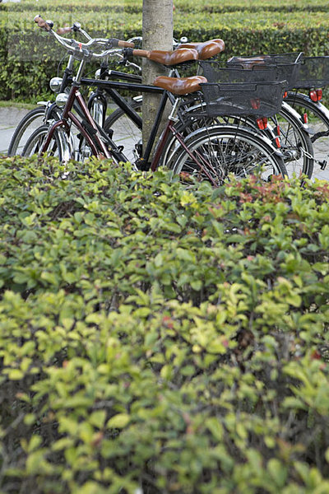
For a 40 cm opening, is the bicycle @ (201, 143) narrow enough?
nope
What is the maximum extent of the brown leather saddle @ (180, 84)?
about 29 cm
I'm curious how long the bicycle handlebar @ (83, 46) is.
about 60 cm
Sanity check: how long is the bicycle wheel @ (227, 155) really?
about 61 cm
